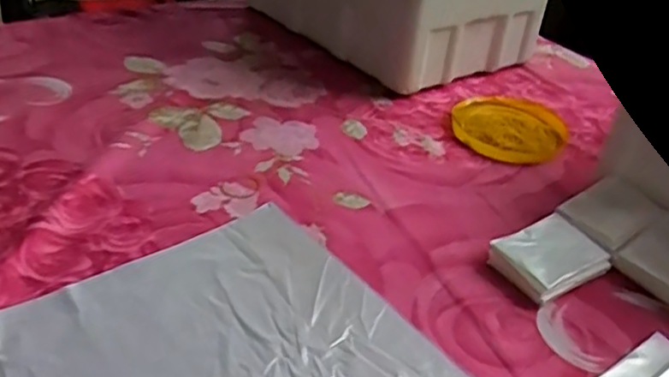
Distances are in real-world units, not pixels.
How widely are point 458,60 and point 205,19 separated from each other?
36.7 cm

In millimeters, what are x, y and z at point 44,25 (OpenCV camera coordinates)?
(-425, -239, 931)

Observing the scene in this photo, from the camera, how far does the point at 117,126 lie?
27.07 inches

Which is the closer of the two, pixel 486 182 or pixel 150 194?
pixel 150 194

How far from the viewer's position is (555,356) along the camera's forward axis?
0.48 meters

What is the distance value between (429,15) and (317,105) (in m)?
0.17

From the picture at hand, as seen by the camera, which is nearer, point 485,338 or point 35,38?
point 485,338

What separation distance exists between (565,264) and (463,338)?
120 mm

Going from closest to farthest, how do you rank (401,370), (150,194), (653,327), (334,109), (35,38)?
(401,370) < (653,327) < (150,194) < (334,109) < (35,38)

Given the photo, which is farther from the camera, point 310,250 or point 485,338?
point 310,250

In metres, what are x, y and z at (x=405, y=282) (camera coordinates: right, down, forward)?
(0.060, 0.079, 0.533)

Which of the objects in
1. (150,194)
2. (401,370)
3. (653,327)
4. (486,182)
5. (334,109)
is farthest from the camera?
(334,109)

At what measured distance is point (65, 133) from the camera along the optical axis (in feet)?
2.24

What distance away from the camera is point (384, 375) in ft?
1.49

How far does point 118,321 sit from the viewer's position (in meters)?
0.49

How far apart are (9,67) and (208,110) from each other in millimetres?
303

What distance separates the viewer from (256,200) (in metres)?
0.61

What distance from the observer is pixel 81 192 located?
599 millimetres

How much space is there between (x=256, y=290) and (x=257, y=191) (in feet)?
0.43

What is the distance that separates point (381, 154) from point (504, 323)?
0.24m

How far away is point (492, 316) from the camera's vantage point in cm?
51.2

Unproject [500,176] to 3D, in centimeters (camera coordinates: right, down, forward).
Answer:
(17.6, -1.2, 67.6)

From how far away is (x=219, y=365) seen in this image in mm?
452
